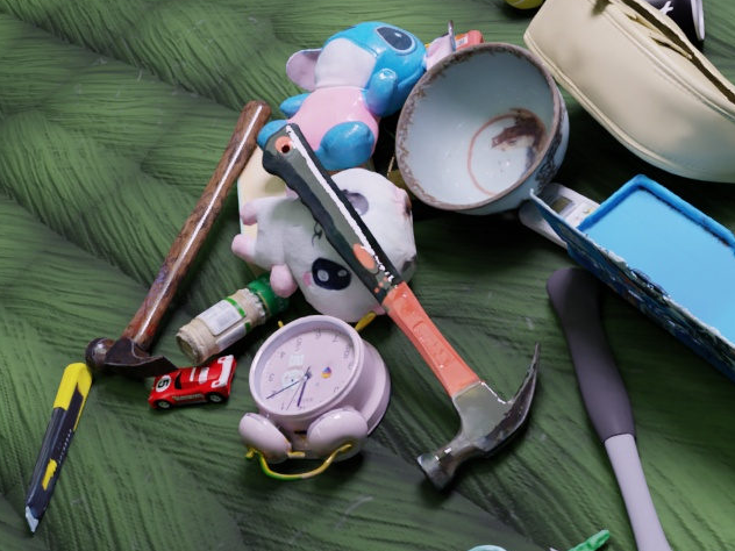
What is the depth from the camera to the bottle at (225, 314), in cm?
99.3
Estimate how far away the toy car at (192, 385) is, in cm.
98.6
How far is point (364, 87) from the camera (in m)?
1.010
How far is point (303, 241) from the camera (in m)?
0.924
